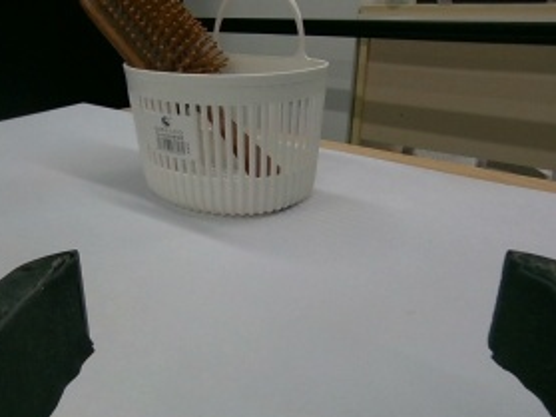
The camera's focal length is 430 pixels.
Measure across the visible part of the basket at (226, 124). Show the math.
True size ≈ 14.3 cm
Edges: (145, 161), (324, 89)
Size in pixels = √((324 − 145)² + (161 − 89)²) = 193 px
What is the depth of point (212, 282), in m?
0.250
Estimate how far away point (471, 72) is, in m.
1.244
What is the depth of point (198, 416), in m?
0.169
